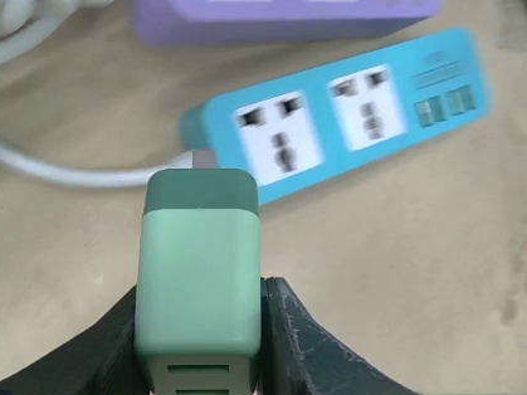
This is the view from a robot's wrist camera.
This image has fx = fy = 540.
Q1. Grasp planning: width of the cyan power strip at 307,125, in millimeters?
A1. About 48 mm.

